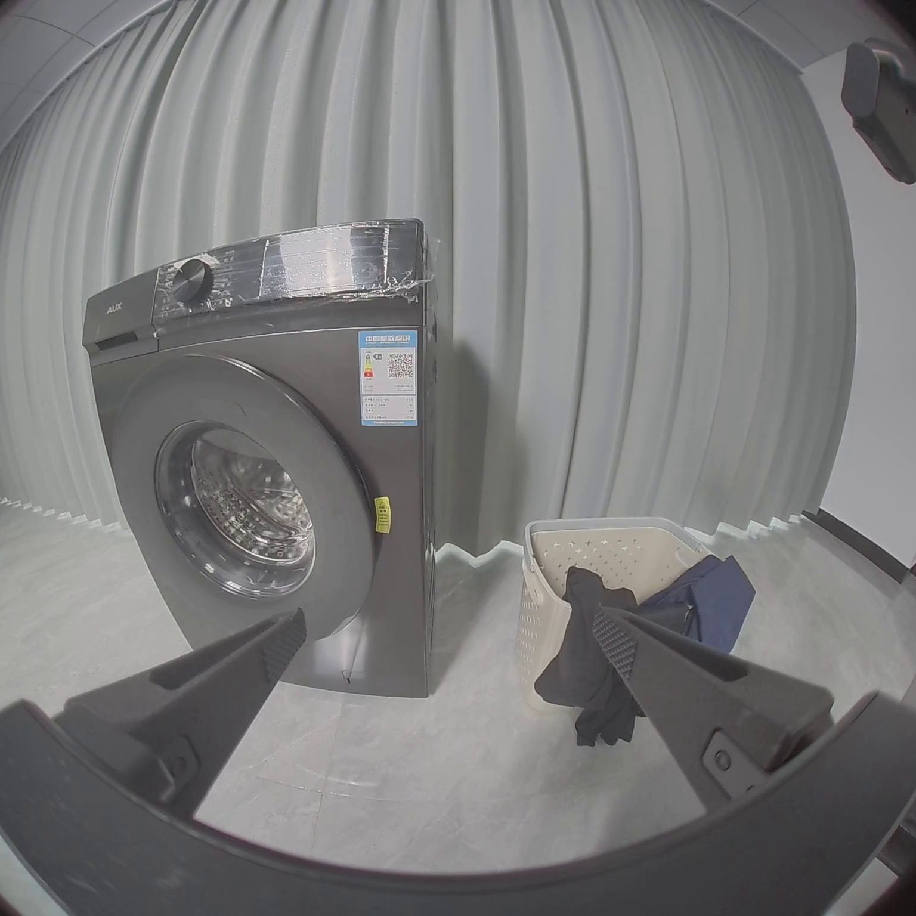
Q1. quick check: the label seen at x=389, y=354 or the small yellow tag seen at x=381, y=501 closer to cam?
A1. the label

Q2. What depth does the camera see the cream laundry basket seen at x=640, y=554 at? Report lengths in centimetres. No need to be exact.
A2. 65 cm

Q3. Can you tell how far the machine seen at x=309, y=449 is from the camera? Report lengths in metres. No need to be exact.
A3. 0.34 m

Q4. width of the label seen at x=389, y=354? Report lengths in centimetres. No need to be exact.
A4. 7 cm

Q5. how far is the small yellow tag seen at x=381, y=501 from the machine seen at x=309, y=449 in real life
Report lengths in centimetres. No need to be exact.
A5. 11 cm

